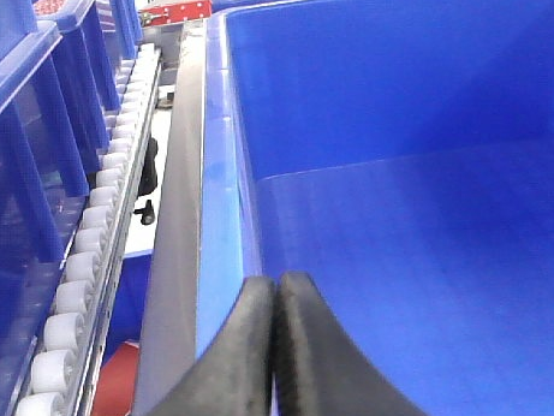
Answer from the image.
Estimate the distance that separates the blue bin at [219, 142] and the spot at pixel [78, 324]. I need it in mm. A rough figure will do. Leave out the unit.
238
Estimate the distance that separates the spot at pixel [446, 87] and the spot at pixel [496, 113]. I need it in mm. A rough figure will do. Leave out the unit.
57
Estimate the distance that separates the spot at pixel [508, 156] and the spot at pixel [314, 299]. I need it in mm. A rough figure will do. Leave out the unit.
485
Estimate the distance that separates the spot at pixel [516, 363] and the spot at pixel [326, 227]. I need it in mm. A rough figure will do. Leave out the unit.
179
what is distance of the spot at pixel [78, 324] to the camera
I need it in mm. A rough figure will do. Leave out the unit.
455
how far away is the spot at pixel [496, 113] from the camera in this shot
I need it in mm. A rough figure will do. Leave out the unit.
537
